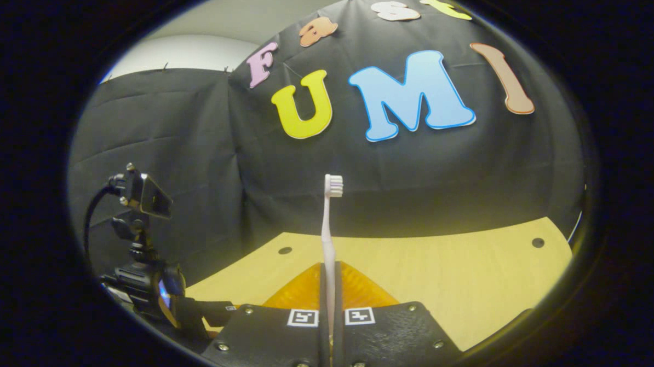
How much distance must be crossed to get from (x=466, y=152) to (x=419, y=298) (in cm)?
44.8

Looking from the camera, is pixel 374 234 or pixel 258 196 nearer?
pixel 374 234

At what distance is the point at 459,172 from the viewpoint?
1.342 ft

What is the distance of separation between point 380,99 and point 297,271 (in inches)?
26.54

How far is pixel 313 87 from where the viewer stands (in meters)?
0.640

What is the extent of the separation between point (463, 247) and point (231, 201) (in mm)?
1147

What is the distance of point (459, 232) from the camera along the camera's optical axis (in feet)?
1.456

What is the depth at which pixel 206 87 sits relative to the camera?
81.6cm

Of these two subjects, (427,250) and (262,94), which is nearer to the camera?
(427,250)

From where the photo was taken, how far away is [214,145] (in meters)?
0.900

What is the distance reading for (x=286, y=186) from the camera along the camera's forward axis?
0.853 metres

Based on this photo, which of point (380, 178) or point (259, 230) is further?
point (259, 230)

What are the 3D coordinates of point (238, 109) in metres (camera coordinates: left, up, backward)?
(0.566, 0.546, -0.933)

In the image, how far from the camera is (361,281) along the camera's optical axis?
0.101 metres

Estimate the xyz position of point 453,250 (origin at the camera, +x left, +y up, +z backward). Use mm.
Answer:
(-365, -217, -376)

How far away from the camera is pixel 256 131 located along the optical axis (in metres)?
0.880

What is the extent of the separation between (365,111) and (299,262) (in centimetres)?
62.1

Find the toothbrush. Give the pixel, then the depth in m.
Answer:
(330, 251), 0.147 m
